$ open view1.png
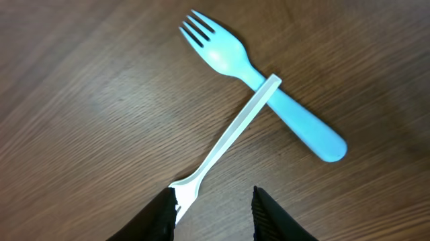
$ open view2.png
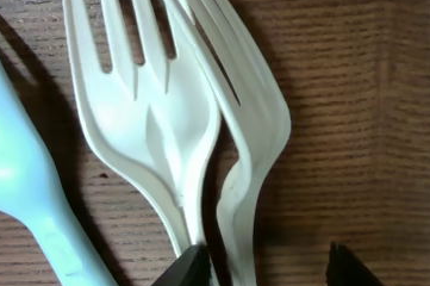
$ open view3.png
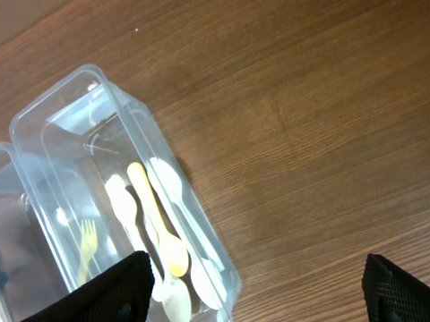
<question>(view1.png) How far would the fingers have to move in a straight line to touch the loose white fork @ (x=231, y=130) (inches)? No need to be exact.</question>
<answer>3 in</answer>
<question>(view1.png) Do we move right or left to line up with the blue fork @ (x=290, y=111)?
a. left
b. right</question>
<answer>b.</answer>
